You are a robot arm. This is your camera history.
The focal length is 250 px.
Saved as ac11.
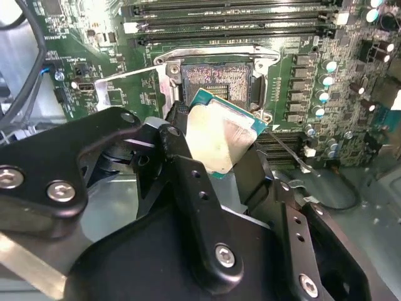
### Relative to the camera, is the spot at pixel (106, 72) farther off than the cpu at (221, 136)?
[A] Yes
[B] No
[A]

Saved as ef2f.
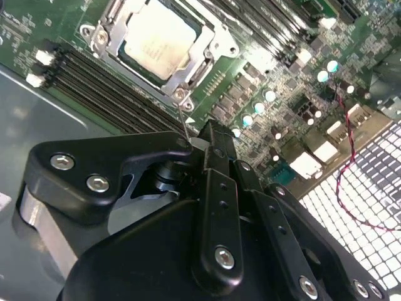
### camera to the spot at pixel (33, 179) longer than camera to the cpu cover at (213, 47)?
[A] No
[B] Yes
[A]

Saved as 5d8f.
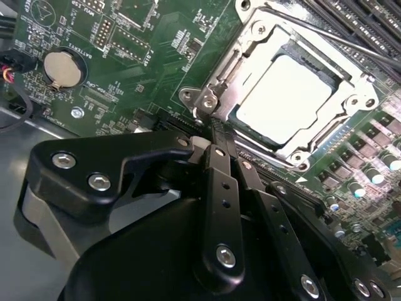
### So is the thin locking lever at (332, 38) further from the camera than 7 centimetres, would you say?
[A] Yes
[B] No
[A]

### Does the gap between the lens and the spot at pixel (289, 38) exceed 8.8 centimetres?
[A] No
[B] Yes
[B]

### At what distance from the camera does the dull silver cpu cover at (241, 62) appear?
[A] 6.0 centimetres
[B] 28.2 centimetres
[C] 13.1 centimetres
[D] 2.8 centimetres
[C]

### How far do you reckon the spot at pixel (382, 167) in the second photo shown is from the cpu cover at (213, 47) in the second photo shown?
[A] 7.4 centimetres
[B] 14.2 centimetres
[B]

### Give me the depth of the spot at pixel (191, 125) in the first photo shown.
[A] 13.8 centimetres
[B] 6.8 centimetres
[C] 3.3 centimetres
[A]

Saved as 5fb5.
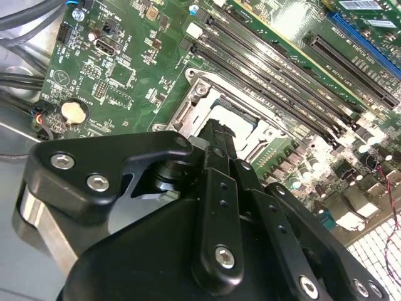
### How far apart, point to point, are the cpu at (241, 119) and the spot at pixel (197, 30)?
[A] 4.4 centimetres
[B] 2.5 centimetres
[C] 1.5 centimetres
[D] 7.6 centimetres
[D]

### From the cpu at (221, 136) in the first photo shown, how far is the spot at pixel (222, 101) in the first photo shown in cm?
2.0 centimetres

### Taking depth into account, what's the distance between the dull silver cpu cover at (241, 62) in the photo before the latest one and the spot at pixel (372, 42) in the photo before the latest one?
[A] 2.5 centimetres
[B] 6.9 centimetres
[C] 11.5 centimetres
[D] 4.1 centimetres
[B]

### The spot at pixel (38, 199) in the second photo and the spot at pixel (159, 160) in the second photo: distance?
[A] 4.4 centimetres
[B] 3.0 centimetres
[A]

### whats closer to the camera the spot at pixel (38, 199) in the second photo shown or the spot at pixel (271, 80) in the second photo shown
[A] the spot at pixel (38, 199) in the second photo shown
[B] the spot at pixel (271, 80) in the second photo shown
[A]

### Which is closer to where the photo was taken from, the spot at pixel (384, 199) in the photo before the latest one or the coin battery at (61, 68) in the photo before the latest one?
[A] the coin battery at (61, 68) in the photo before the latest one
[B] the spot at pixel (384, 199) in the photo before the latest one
[A]

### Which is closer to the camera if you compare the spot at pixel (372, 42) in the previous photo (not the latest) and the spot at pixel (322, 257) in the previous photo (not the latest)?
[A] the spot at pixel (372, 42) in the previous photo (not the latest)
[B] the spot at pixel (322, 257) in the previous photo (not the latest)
[B]

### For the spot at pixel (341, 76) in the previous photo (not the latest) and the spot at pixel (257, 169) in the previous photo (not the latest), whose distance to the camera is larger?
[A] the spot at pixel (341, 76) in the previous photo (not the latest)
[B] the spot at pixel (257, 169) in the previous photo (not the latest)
[B]

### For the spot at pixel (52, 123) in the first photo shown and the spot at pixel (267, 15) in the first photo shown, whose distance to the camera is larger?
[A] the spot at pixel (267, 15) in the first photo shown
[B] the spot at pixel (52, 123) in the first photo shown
[B]

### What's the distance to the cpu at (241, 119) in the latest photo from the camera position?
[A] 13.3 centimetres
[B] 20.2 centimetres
[B]

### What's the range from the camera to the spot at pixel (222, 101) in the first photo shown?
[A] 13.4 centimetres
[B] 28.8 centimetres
[A]

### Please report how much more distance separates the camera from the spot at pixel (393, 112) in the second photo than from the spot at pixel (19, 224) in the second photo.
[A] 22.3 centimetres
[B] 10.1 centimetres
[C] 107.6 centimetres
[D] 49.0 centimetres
[B]

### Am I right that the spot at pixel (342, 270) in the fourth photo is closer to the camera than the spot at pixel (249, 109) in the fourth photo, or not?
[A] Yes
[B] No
[A]

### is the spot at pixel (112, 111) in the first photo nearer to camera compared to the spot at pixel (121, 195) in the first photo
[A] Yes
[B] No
[A]

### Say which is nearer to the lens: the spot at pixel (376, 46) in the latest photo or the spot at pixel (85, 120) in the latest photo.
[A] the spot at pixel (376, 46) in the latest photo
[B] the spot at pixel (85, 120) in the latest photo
[A]

